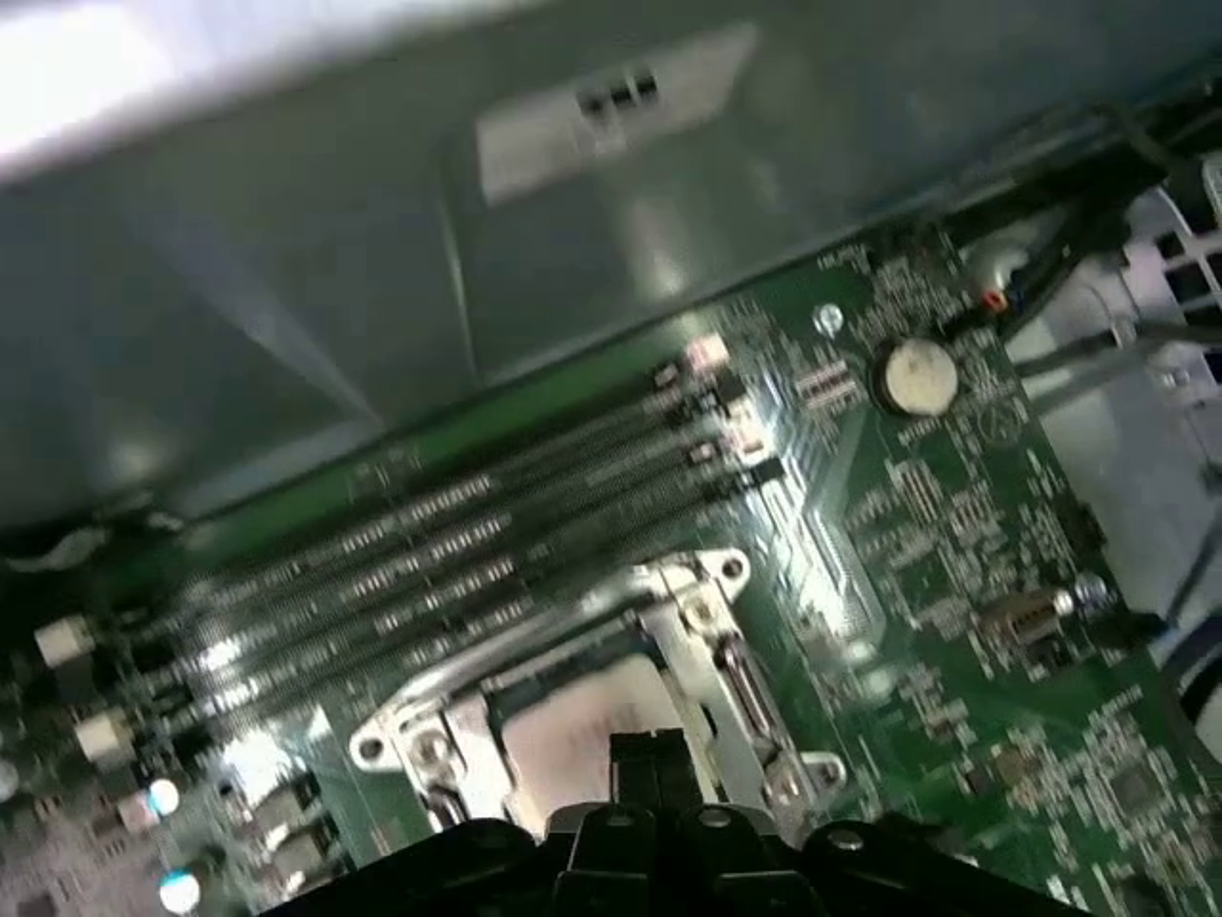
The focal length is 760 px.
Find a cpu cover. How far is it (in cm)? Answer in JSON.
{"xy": [575, 732], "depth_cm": 17.1}
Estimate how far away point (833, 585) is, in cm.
19.1
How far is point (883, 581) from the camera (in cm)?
19.3
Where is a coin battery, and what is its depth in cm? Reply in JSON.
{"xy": [921, 375], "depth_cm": 19.4}
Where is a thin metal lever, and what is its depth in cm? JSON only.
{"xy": [749, 694], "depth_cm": 17.8}
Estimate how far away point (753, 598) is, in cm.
18.8
